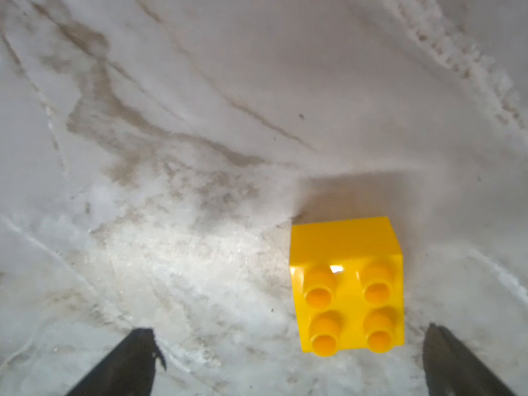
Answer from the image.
Question: In the approach direction, what's the distance between the fingertips and the small yellow square brick @ (346,286)?
Answer: 0.8 cm.

Question: Which direction, up or down in its own view, must the hand go to point right at the small yellow square brick @ (346,286)?
A: up B: down
Answer: A

Question: State whether the small yellow square brick @ (346,286) appears left or right of the gripper.
A: left B: right
Answer: B

